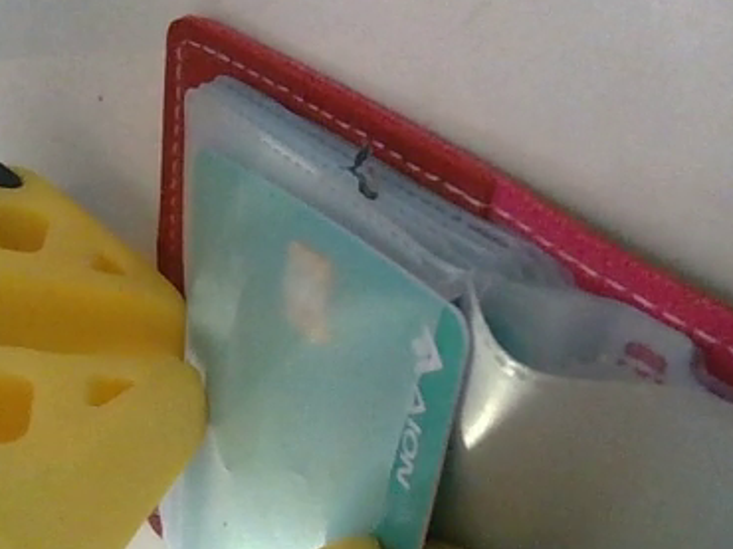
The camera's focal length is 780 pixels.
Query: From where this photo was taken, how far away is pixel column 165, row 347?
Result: 12.5cm
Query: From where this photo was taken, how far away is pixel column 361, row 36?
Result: 9.0cm
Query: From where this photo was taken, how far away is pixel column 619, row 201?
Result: 7.3cm
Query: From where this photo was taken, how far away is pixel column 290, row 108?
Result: 10.0cm
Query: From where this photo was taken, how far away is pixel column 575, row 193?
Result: 7.6cm
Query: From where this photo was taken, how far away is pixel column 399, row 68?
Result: 8.8cm
